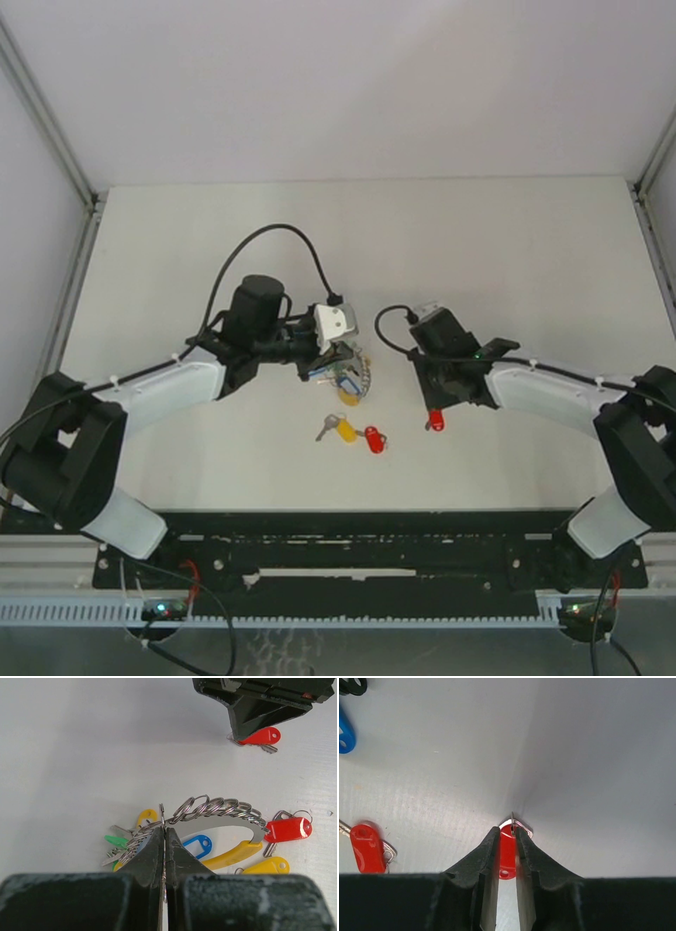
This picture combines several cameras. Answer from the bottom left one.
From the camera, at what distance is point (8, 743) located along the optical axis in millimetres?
315

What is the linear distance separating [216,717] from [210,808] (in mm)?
171

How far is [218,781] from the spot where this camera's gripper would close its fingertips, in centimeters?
13.1

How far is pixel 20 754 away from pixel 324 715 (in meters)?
0.386

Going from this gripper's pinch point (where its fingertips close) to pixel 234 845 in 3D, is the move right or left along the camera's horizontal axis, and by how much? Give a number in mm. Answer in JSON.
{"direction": "right", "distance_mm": 71}

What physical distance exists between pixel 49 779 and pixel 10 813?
0.066 metres

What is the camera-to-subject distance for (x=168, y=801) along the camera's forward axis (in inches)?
10.26

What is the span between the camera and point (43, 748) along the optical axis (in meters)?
0.305

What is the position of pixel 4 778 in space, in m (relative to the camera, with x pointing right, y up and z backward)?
(-0.219, 0.035, -0.302)

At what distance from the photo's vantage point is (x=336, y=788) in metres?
0.237

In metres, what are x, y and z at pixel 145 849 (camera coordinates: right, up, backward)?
(-0.011, -0.021, -0.105)

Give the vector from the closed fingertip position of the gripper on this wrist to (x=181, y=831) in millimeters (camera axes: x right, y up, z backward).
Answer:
(12, -1, -17)

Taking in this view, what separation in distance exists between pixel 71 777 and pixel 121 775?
0.066m

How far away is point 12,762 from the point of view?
1.006ft

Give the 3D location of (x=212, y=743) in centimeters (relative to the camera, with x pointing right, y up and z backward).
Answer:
(5.2, 7.2, -27.0)

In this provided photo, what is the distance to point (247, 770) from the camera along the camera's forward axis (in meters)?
0.256

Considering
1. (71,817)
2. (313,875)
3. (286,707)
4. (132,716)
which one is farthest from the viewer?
(132,716)

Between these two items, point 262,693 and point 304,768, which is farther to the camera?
point 304,768

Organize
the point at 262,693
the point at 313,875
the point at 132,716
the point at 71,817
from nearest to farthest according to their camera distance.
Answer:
the point at 262,693, the point at 313,875, the point at 71,817, the point at 132,716

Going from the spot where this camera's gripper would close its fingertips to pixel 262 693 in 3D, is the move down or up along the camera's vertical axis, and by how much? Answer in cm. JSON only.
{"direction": "up", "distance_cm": 9.5}

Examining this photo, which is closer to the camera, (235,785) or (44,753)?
(235,785)

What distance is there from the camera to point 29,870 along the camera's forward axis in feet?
0.870

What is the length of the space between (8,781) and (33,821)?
0.072 m

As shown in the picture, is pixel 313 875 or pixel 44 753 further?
pixel 44 753

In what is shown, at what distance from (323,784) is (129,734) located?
0.230 metres

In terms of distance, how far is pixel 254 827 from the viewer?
16.4cm

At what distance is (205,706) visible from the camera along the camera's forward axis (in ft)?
0.930
